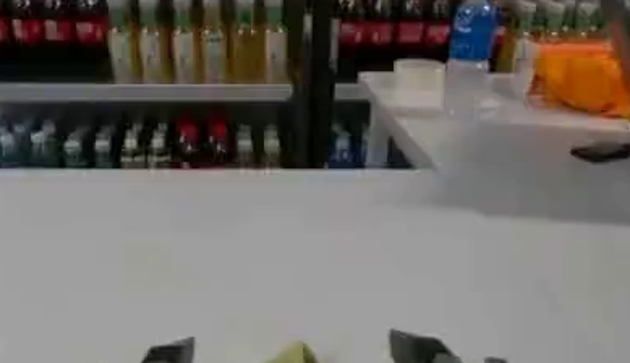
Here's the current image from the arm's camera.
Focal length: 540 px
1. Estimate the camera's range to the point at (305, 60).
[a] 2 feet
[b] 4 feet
b
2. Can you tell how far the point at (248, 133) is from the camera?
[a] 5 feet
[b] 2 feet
a
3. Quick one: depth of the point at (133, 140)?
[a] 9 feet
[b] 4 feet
b
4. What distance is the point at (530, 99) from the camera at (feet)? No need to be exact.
3 feet
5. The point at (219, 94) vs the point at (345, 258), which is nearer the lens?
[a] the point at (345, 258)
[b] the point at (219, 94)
a
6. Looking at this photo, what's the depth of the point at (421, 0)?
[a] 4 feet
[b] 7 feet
a
